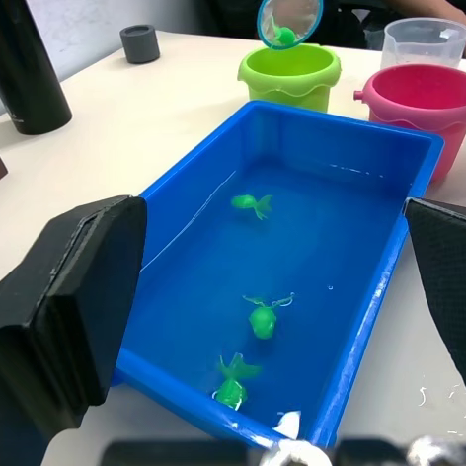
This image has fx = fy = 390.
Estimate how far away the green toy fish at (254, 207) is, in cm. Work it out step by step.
True size ≈ 3.3 cm
Endpoints: (234, 206), (269, 208)
Size in the image = sqrt((269 - 234)^2 + (208 - 206)^2) = 35 px
Depth = focal length * true size / size in the image = 390 * 3.3 / 35 = 36.8 cm
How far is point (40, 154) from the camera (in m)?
0.494
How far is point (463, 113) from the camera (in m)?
0.330
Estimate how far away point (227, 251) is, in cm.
31.2
